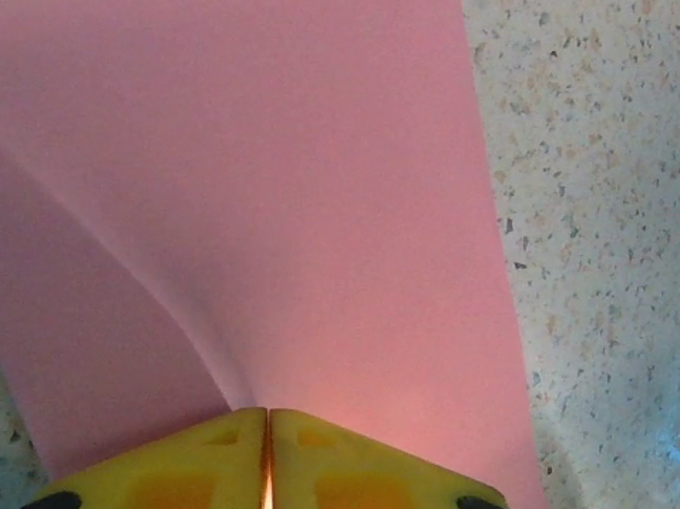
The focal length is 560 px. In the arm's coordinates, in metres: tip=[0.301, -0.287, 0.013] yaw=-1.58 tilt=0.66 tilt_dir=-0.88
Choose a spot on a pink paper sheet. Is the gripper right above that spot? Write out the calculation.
Pink paper sheet: pixel (204, 178)
Going straight down, the gripper lands at: (261, 435)
Gap right in the image ~ -0.011 m
Gap up in the image ~ 0.044 m
Image right, in the arm's axes = (cos(yaw), sin(yaw)) = (cos(-1.58), sin(-1.58)) = (-0.009, -1.000)
Image up, in the arm's axes = (-sin(yaw), cos(yaw)) = (1.000, -0.009)
Move = gap right * image right + gap up * image up = -0.011 * (-0.009, -1.000) + 0.044 * (1.000, -0.009) = (0.044, 0.011) m
New position = tip + move = (0.301, -0.287) + (0.044, 0.011) = (0.345, -0.276) m
Length of the move = sqrt(0.044**2 + 0.011**2) = 0.045 m
Lined up (within 0.02 m)? 0.045 >= 0.02, so no
